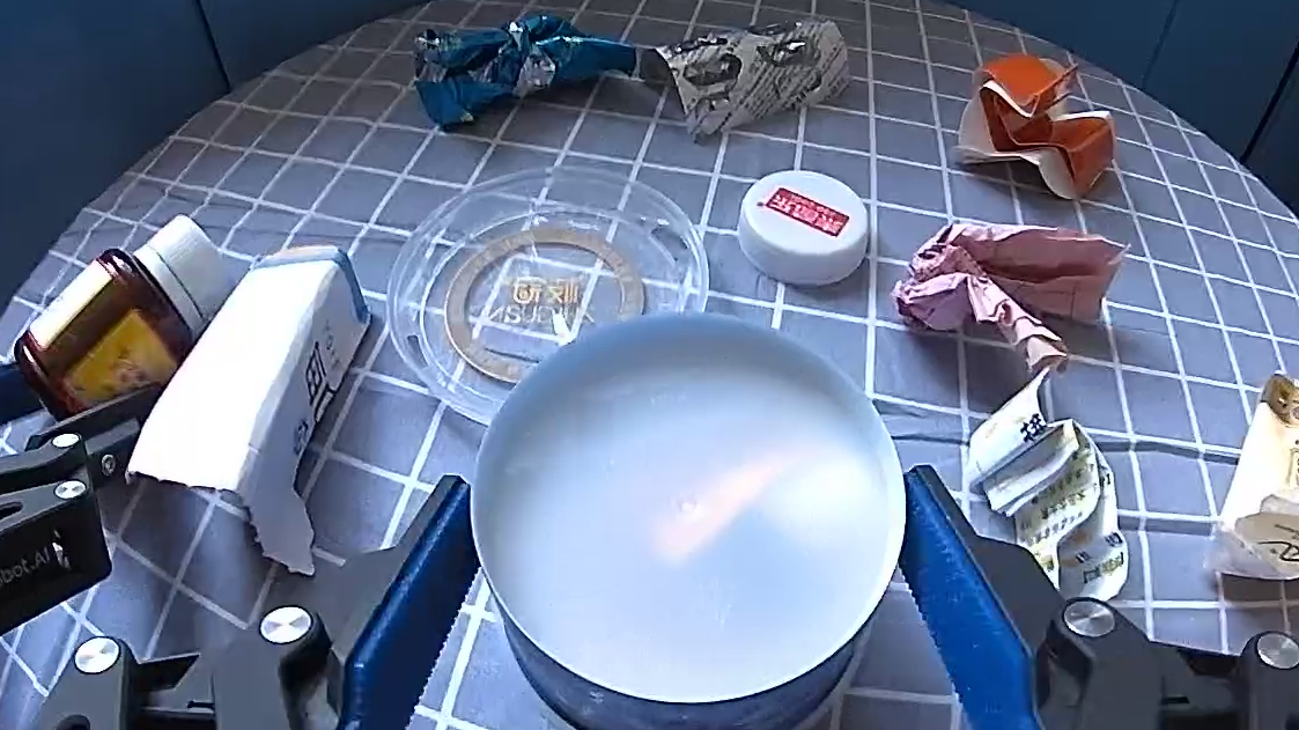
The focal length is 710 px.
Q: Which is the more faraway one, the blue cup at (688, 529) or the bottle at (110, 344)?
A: bottle
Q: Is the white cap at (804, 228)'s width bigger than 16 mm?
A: yes
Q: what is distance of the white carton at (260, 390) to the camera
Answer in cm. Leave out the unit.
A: 13.9
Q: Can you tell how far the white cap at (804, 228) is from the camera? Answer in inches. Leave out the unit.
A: 8.0
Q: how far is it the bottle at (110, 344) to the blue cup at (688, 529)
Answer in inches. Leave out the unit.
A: 5.9
